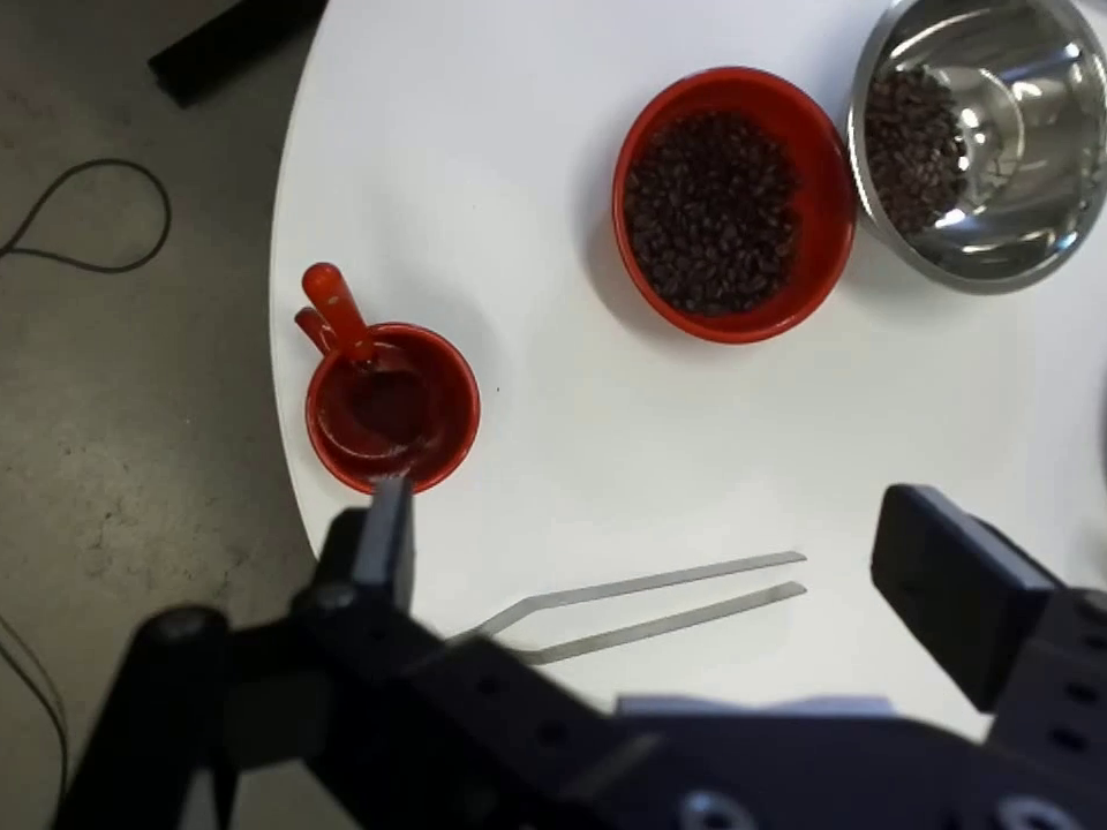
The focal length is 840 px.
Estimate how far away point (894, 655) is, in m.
0.62
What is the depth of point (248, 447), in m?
1.23
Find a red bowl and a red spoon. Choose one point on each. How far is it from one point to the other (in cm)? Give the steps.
Red bowl: pixel (825, 226), depth ≈ 52.5 cm
Red spoon: pixel (337, 306), depth ≈ 35.6 cm
Offset in the image plane ≈ 28.3 cm
Depth offset = 52.5 - 35.6 = 16.9 cm
Straight-line distance = sqrt(offset in the image plane^2 + depth offset^2) = sqrt(28.3^2 + 16.9^2) = 33.0 cm
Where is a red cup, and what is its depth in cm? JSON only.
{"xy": [462, 398], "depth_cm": 46.3}
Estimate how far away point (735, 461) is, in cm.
57.5
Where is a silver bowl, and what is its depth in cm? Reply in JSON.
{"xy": [1060, 173], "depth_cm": 54.8}
